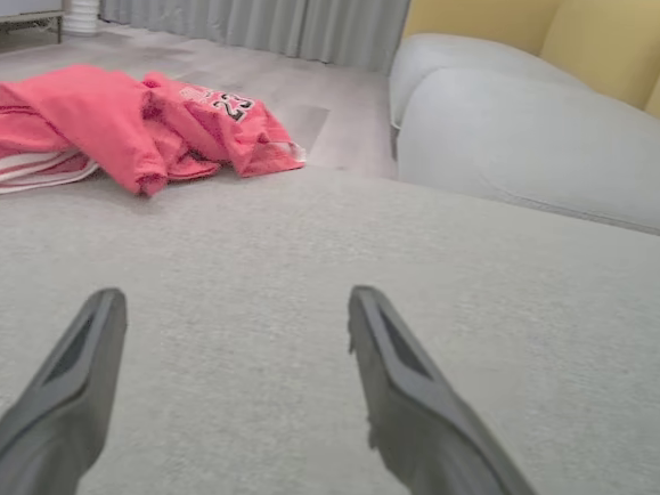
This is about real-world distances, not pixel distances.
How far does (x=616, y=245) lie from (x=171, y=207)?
13.24 inches

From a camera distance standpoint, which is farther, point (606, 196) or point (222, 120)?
point (606, 196)

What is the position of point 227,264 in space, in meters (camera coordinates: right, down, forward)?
(-0.059, 0.009, 0.315)

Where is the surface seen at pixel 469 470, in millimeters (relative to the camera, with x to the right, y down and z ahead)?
(17, 27, 71)

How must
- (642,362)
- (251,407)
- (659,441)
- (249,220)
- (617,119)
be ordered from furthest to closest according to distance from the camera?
1. (617,119)
2. (249,220)
3. (642,362)
4. (659,441)
5. (251,407)

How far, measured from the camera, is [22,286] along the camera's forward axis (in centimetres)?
26.1

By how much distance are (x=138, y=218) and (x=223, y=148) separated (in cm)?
11.8

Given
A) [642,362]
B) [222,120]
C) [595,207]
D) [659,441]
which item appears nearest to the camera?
[659,441]

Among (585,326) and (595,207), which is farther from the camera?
(595,207)

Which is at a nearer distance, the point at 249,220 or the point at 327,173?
the point at 249,220

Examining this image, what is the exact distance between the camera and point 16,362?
21.9 centimetres

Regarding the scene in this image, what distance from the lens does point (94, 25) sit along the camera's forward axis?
3115mm

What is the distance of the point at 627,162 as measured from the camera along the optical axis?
83.4 centimetres

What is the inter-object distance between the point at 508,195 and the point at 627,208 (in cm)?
13.4

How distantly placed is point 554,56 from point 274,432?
263.3 centimetres

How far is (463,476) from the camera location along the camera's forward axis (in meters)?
0.070

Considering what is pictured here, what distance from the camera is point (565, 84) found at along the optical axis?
159.5 cm

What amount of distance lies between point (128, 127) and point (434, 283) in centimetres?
22.6

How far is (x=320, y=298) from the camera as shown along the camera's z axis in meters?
0.301

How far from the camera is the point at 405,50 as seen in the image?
99.09 inches

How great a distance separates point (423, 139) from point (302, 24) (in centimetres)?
282.7

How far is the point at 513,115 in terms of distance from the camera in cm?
102.3

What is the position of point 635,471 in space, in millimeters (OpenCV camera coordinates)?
(123, 91, 244)
